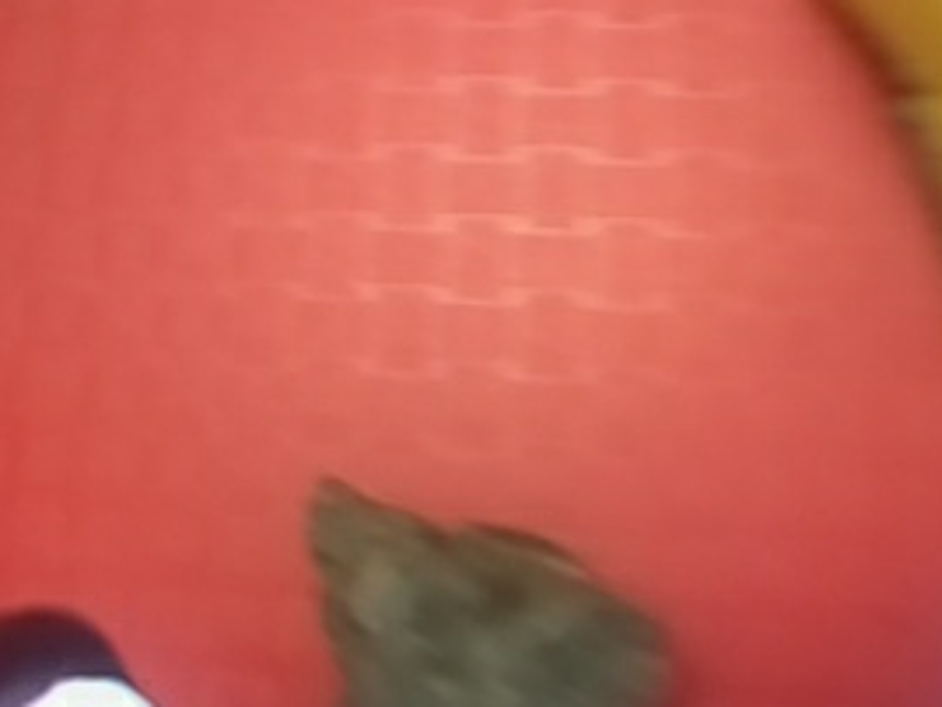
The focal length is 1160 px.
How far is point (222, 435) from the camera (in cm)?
13.2
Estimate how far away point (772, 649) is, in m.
0.123
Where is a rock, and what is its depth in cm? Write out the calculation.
Position in the image: (471, 694)
Edge pixels: (336, 700), (665, 696)
Size in the image = √((665 − 336)² + (700 − 696)²) = 329 px
Real size ≈ 2.9 cm
Depth = focal length × real size / size in the image = 1160 × 2.9 / 329 = 10.2 cm
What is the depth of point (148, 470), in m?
0.132
